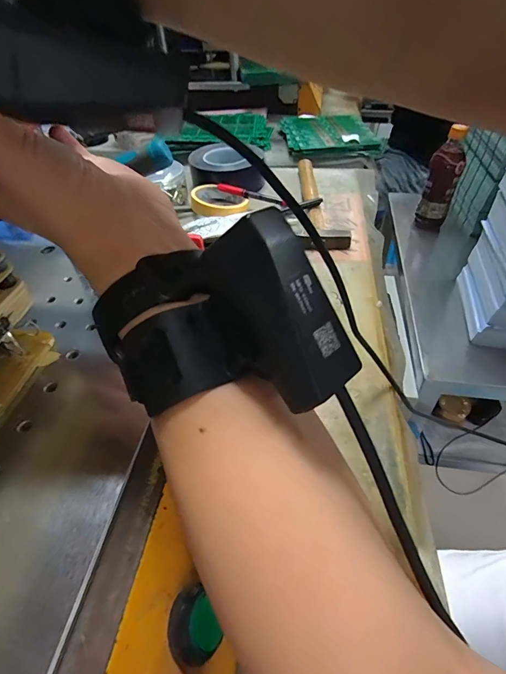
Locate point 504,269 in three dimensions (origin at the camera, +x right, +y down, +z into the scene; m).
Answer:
(0.328, -0.088, 0.469)

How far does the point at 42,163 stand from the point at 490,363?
0.557 meters

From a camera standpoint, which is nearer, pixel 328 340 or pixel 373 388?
pixel 328 340

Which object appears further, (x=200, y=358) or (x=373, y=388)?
(x=373, y=388)

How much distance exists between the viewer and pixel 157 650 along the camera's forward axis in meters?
0.163

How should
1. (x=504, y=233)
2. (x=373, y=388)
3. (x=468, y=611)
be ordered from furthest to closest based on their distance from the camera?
(x=504, y=233) → (x=468, y=611) → (x=373, y=388)

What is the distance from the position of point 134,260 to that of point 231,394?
0.238ft

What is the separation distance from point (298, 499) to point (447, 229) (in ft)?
2.587

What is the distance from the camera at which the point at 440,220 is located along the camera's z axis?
0.745 m

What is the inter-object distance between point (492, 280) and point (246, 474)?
1.707ft

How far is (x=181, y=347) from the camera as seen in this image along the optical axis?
5.63 inches

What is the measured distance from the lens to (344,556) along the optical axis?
11.7 cm

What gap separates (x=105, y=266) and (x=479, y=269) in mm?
572

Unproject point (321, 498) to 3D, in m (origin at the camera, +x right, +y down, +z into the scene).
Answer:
(0.024, 0.057, 0.128)

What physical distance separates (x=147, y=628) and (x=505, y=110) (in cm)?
26.4

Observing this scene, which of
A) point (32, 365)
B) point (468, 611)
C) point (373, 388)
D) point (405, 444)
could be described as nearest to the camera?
point (32, 365)

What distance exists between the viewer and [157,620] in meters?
0.168

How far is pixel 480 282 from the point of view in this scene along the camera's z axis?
0.541 metres

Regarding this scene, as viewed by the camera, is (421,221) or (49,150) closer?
(49,150)

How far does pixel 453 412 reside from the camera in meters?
0.633

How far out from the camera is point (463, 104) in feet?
0.490

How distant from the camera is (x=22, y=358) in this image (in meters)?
0.262

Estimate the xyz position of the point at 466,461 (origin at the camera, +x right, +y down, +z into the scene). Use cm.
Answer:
(36.6, 21.3, 61.3)
